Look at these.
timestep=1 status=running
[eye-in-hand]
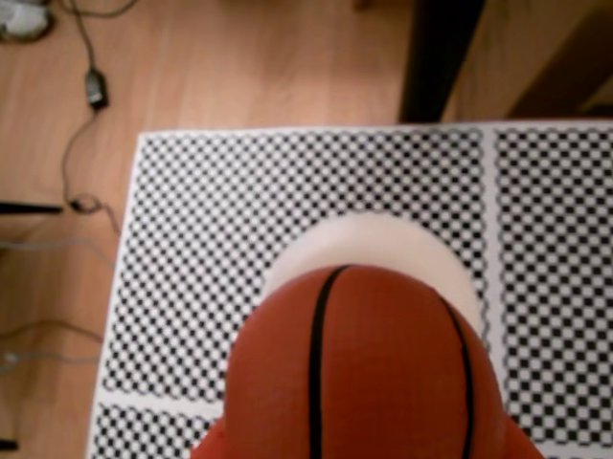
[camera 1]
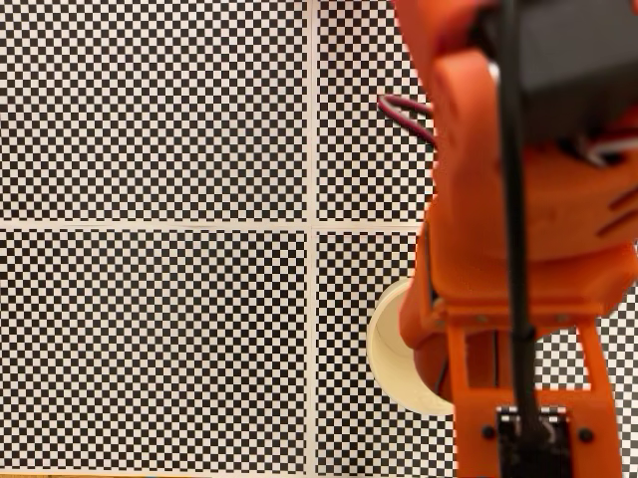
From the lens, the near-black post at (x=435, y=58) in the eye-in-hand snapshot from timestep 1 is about 19.7 centimeters away.
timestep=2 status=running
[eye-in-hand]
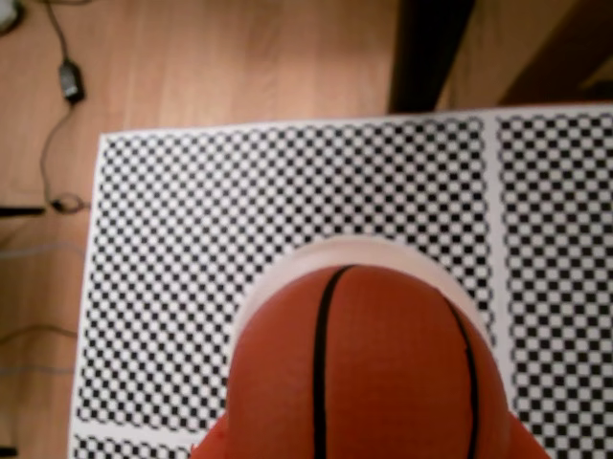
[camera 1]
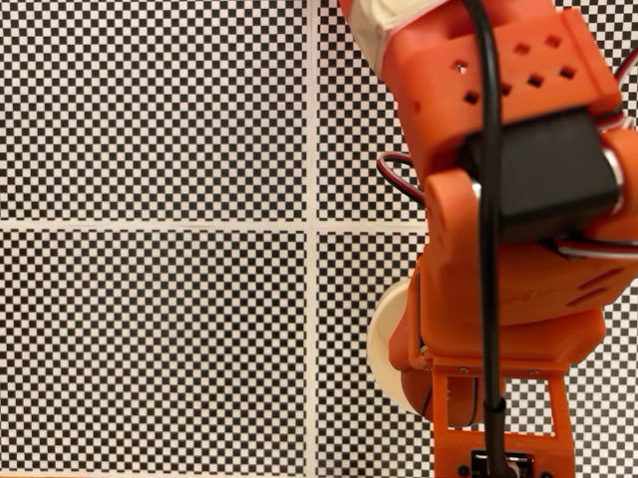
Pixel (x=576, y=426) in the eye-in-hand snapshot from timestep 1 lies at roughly 19.5 centimeters from the camera.
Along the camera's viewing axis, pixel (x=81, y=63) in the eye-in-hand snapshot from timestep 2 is 99.5 centimeters out.
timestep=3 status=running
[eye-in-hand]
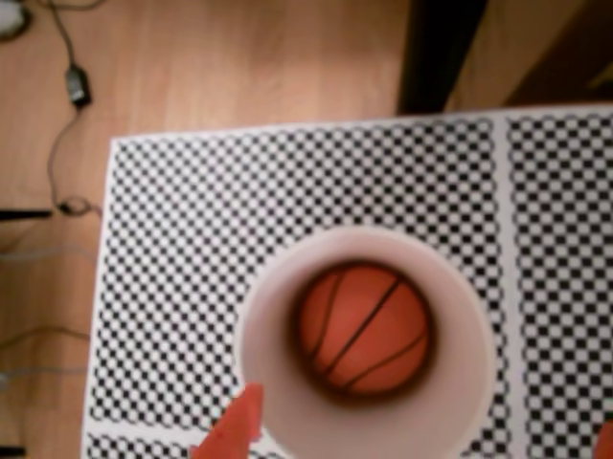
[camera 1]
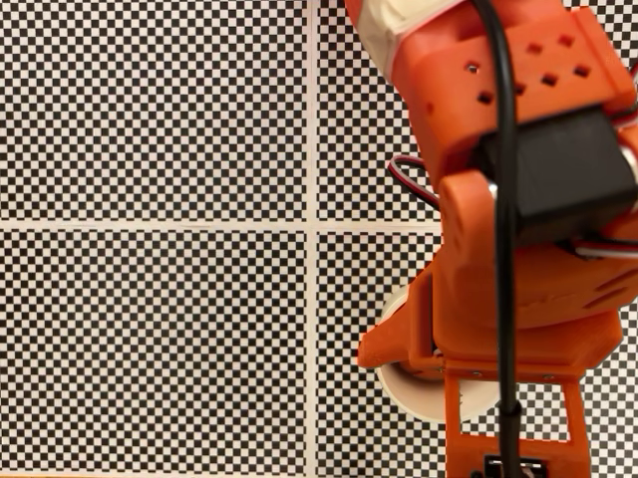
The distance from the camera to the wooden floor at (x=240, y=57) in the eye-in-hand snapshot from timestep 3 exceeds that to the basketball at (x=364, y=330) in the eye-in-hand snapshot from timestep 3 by 73.6 centimeters.
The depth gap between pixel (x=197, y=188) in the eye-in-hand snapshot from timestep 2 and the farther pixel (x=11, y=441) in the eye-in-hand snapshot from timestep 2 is 63.2 centimeters.
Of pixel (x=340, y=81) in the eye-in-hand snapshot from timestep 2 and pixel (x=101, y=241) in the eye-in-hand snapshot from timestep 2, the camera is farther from pixel (x=340, y=81) in the eye-in-hand snapshot from timestep 2.
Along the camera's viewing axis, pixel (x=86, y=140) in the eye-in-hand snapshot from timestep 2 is 95.4 centimeters out.
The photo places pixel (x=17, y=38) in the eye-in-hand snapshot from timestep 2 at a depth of 104.6 centimeters.
